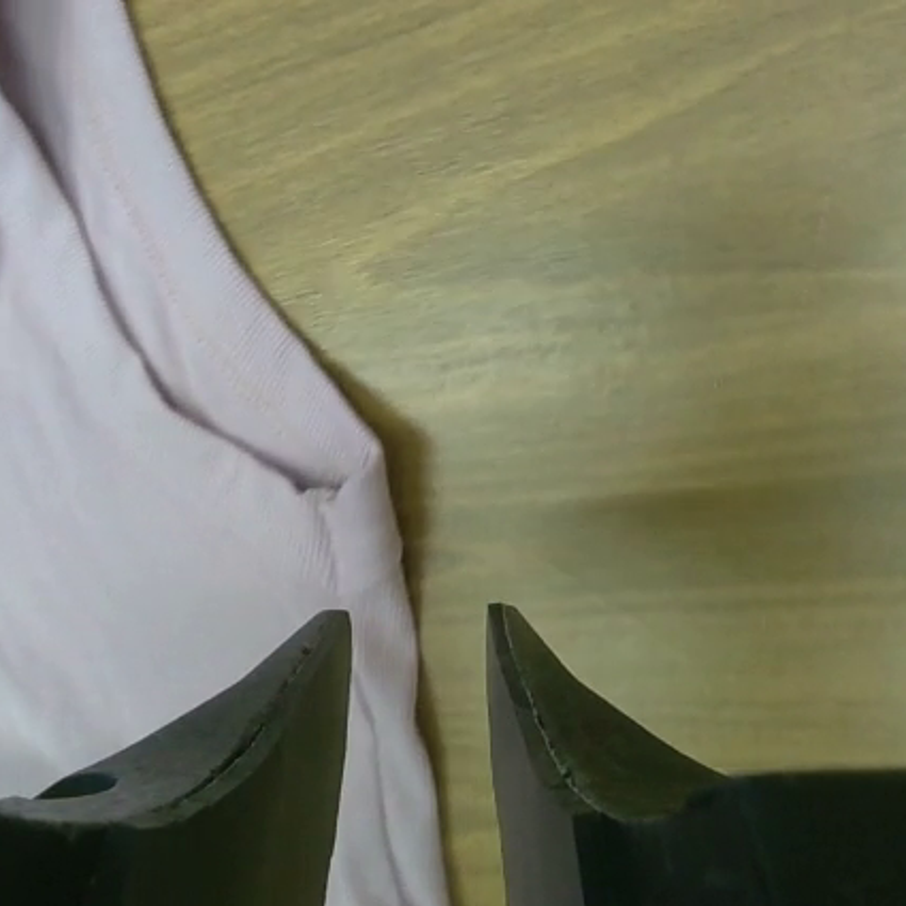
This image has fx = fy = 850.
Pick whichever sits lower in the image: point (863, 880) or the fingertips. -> point (863, 880)
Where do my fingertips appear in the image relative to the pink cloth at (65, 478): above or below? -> below
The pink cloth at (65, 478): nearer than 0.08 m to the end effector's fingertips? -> no
